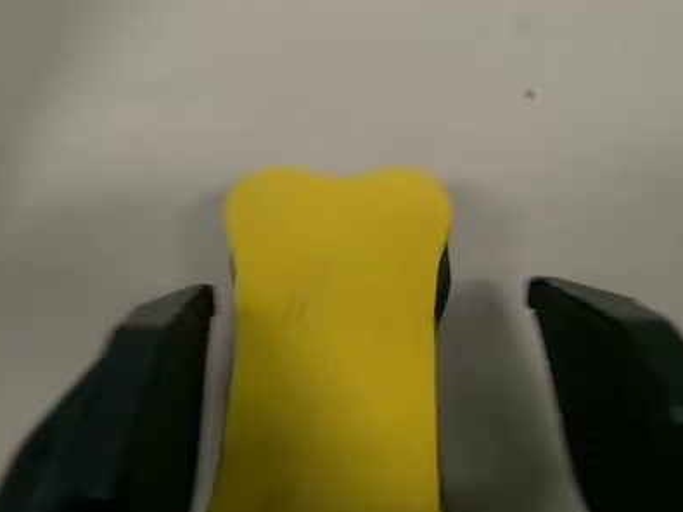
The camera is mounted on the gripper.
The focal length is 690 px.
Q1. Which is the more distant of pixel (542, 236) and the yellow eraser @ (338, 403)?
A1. pixel (542, 236)

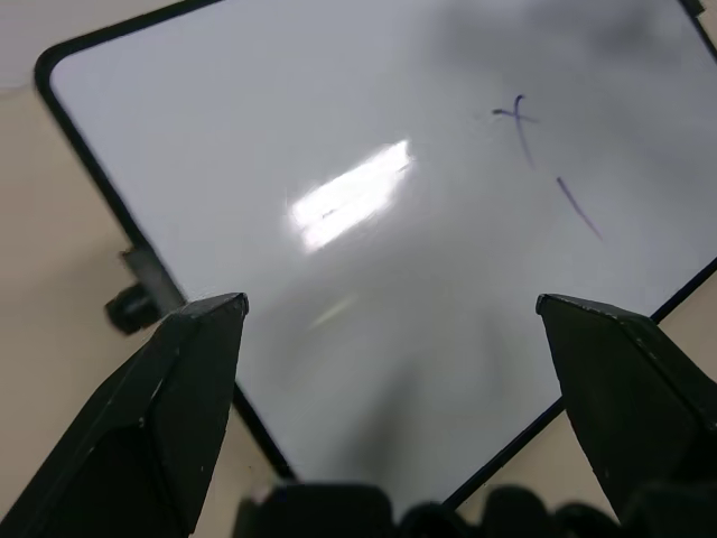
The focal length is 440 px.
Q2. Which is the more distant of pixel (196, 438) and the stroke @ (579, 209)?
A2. stroke @ (579, 209)

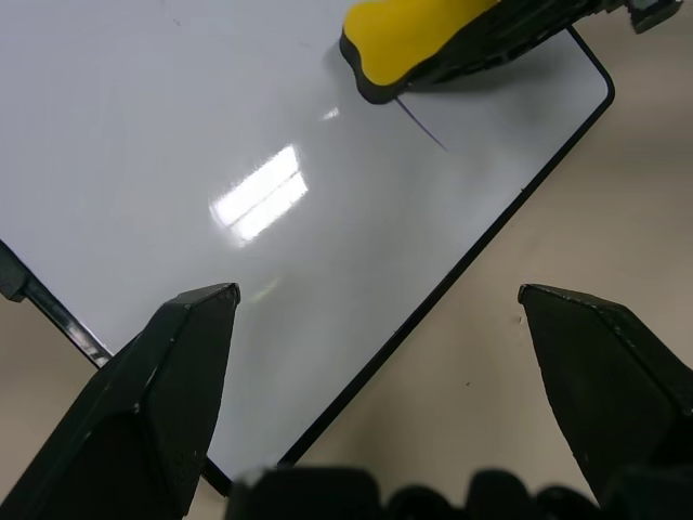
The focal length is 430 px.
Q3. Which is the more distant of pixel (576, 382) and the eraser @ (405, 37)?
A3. eraser @ (405, 37)

